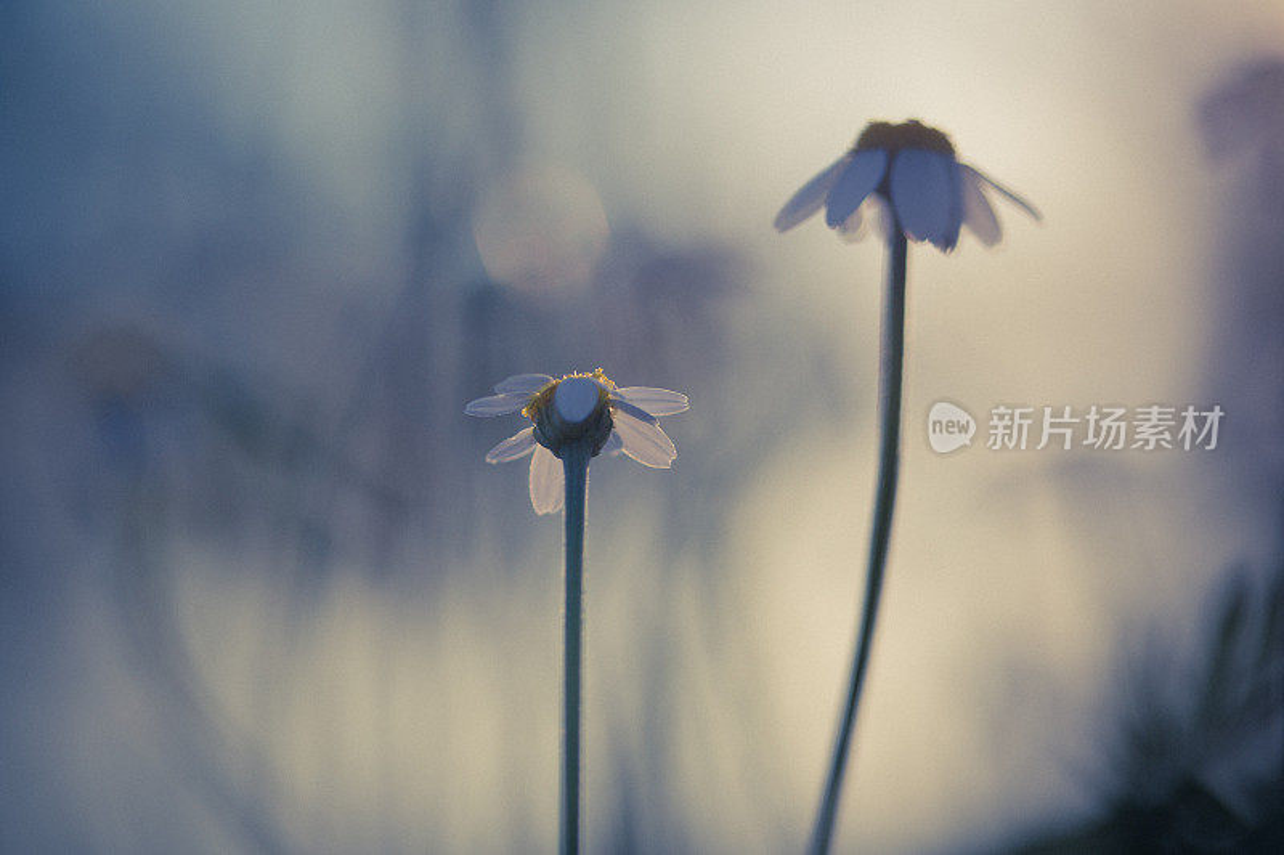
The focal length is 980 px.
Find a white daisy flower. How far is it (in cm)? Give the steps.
Location: (904, 188)
Endpoints: (804, 185), (1039, 214)
Size in pixels = sqrt((1039 - 804)**2 + (214 - 185)**2) = 237 px
Physical size ~ 2.0 cm
Depth = focal length * physical size / size in pixels = 980 * 2.0 / 237 = 8.3 cm
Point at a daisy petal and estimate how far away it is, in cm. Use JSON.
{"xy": [928, 196], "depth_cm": 7.8}
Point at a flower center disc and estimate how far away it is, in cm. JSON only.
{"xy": [904, 137], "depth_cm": 8.2}
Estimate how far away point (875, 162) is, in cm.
8.2
